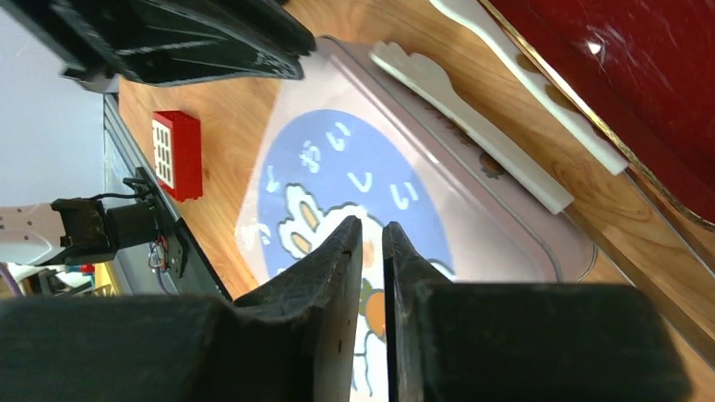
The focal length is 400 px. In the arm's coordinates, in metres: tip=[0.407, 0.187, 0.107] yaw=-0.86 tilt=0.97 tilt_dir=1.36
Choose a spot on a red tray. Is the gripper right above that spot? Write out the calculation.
Red tray: at (674, 80)
Where the gripper would land: (424, 209)
Offset right in the image ≈ 0.080 m
Offset up in the image ≈ 0.053 m
Image right, in the arm's axes = (cos(yaw), sin(yaw)) = (cos(-0.86), sin(-0.86)) = (0.652, -0.758)
Image up, in the arm's axes = (-sin(yaw), cos(yaw)) = (0.758, 0.652)
Move = offset right × image right + offset up × image up = 0.080 × (0.652, -0.758) + 0.053 × (0.758, 0.652) = (0.092, -0.026) m
New position = tip + move = (0.407, 0.187) + (0.092, -0.026) = (0.499, 0.161) m
Length of the move = √(0.092² + (-0.026)²) = 0.096 m
Lined up (within 0.02 m)? 0.096 ≥ 0.02, so no
